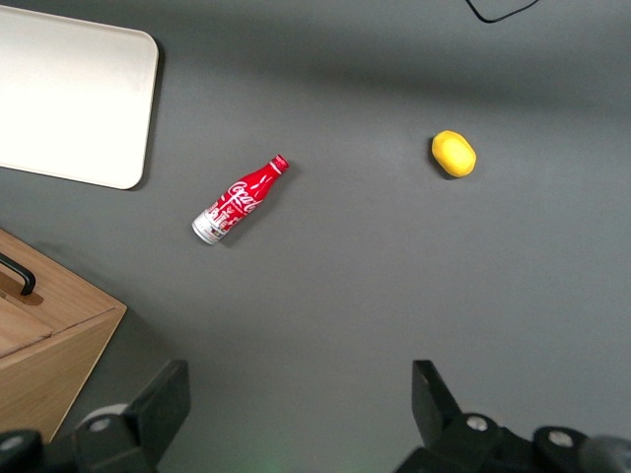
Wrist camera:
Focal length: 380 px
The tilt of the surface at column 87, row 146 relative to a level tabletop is 0 degrees.
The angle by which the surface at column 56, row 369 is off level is 89 degrees.
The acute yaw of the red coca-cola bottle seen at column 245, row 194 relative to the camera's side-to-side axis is 42 degrees.
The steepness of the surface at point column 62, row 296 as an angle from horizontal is 89 degrees.
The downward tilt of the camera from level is 85 degrees.
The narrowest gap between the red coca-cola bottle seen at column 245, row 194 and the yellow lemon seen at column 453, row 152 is 23.8cm.
